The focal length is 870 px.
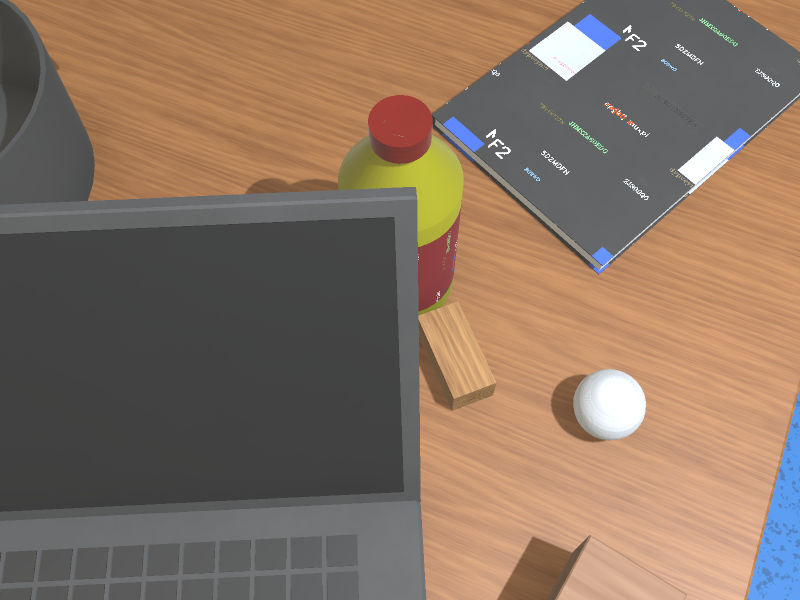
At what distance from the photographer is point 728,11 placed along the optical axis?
624mm

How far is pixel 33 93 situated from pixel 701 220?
18.24 inches

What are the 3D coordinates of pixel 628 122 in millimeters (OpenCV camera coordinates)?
(153, -119, 582)

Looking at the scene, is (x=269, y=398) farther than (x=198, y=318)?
Yes

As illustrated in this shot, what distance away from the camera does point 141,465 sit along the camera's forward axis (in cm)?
44.1

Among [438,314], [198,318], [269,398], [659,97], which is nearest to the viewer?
[198,318]

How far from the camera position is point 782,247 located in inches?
21.81

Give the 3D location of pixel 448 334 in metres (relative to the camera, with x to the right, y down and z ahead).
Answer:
(0.028, 0.020, 0.506)

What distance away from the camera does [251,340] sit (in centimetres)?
38.3

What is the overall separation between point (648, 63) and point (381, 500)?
35.5cm

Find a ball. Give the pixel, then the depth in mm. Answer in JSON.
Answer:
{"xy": [609, 404], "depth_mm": 469}

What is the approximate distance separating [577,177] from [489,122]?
71mm

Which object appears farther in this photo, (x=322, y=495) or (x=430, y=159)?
(x=322, y=495)

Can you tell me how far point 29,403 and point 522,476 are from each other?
10.33 inches

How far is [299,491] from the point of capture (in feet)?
1.517

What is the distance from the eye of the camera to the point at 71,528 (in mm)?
468

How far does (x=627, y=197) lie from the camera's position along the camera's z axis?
0.556m

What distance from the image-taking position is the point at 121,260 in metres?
0.349
